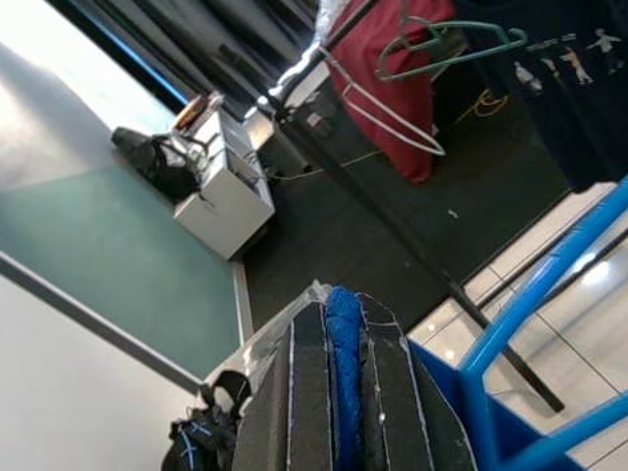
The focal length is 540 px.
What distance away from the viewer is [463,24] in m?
0.956

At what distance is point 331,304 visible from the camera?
0.099 metres

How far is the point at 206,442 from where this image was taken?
42.39 inches

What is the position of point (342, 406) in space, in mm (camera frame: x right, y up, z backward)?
(4, -25, -78)

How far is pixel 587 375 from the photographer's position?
1.113 meters

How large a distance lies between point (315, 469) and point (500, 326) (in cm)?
9.7

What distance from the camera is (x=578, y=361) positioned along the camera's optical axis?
1146mm

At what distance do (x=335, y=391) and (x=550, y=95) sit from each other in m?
1.039

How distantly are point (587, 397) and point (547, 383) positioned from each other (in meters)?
0.087

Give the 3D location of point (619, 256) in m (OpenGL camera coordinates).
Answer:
(0.690, -0.047, -1.245)

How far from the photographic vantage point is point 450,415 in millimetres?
75

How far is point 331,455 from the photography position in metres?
0.067

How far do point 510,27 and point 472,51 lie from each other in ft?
0.269

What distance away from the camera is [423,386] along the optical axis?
0.262ft

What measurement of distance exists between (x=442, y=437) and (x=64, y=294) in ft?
4.908

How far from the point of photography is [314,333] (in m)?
0.087

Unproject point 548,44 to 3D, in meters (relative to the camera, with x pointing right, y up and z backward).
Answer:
(0.394, 0.321, -0.928)
